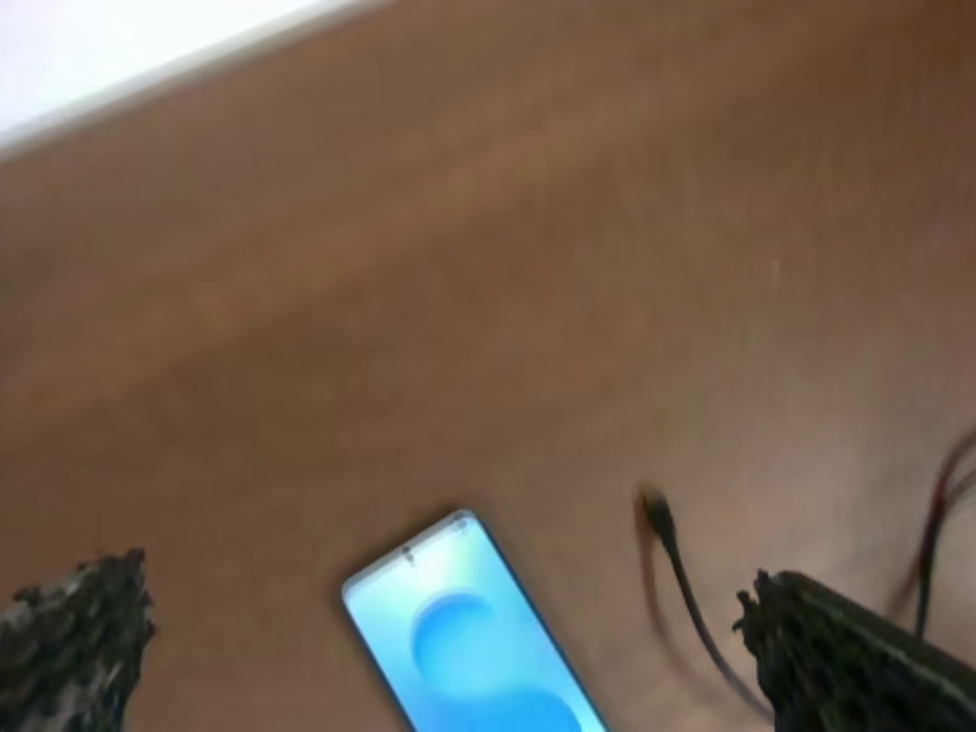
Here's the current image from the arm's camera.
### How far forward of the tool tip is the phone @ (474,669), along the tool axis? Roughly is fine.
~5 inches.

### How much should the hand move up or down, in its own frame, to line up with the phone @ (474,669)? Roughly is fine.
Down: 7 inches.

